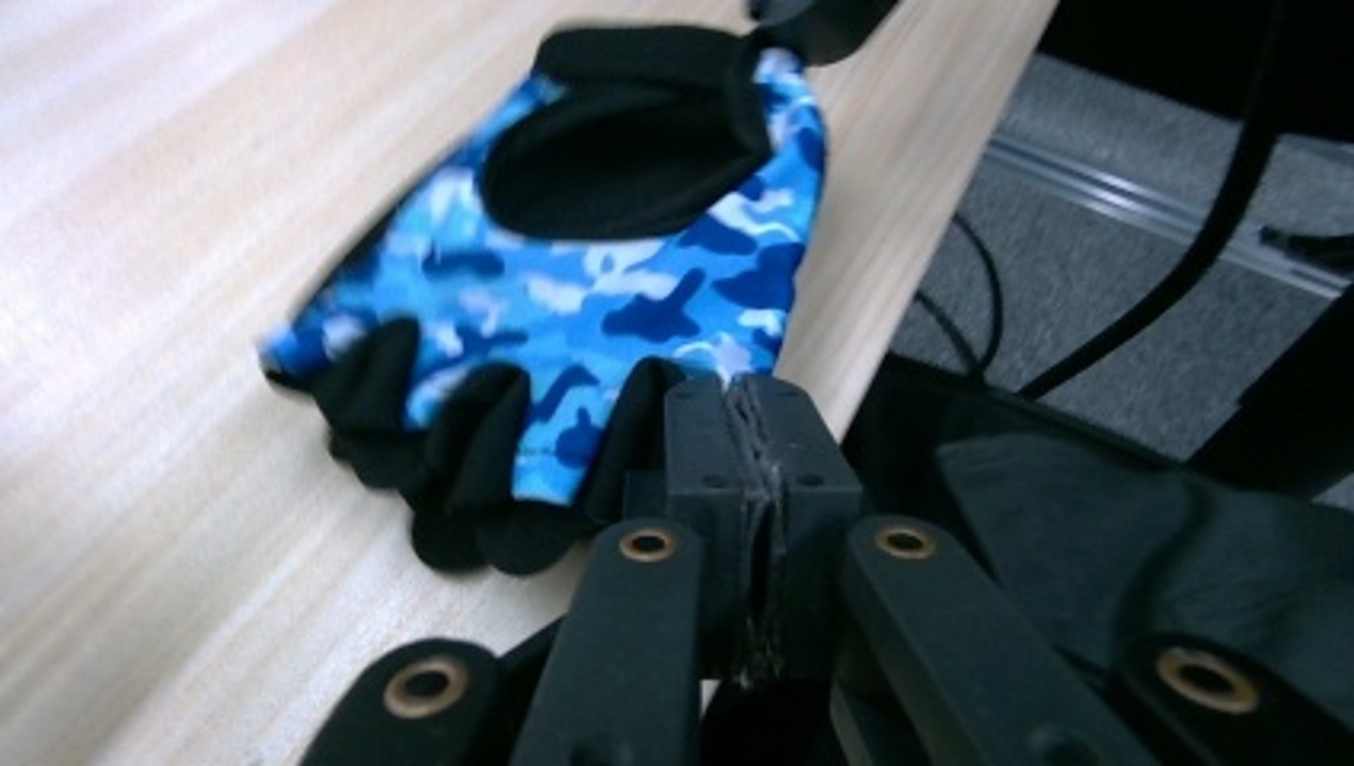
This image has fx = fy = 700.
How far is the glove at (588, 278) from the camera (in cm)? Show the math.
Physical span ≈ 10.9 cm
Edge pixels: (394, 486), (793, 60)
Span in pixels = √((793 − 394)² + (486 − 60)²) = 584 px
Depth = focal length × physical span ÷ span in pixels = 700 × 10.9 ÷ 584 = 13.1 cm
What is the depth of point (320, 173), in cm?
17.3
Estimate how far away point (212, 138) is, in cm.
17.8
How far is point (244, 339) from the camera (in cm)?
14.8
